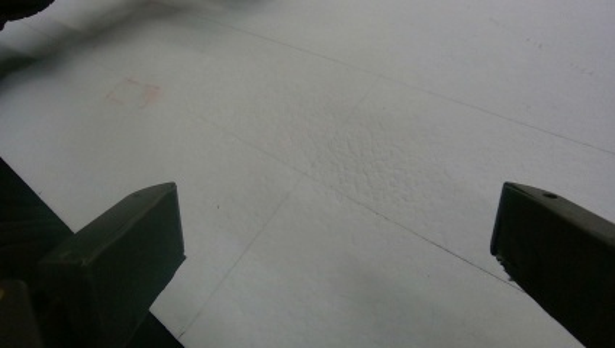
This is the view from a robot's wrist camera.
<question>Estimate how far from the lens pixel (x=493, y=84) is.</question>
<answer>Estimated at 0.204 m.</answer>
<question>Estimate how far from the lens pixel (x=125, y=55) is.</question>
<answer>Estimated at 0.287 m.</answer>
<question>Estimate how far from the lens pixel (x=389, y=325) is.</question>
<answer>Estimated at 0.144 m.</answer>
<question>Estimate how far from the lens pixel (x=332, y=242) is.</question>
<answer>Estimated at 0.168 m.</answer>
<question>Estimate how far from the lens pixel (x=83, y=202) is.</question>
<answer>Estimated at 0.209 m.</answer>
